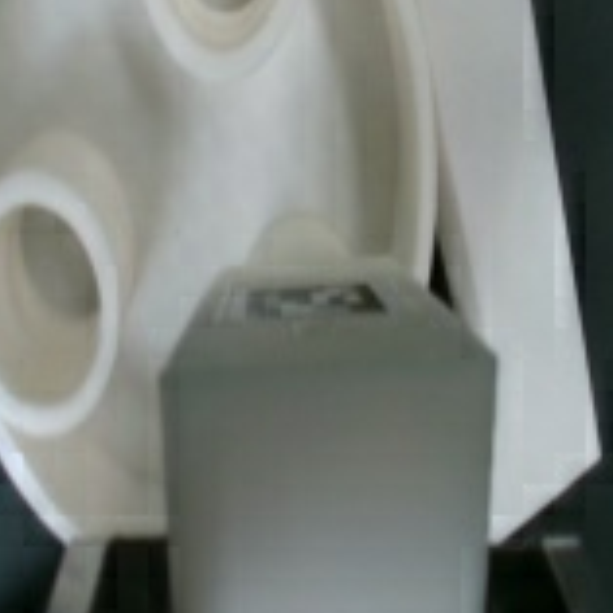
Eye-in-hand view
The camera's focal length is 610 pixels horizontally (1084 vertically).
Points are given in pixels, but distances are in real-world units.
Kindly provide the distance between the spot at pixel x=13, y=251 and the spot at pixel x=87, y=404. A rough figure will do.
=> 0.03 metres
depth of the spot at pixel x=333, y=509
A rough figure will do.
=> 0.07 metres
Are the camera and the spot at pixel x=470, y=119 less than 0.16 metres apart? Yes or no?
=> yes
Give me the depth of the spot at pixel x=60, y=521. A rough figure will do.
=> 0.13 metres
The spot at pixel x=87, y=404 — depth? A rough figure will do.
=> 0.13 metres
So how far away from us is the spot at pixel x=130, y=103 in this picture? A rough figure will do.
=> 0.14 metres
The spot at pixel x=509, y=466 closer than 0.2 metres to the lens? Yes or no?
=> yes
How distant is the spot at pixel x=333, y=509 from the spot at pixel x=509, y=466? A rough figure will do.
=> 0.08 metres
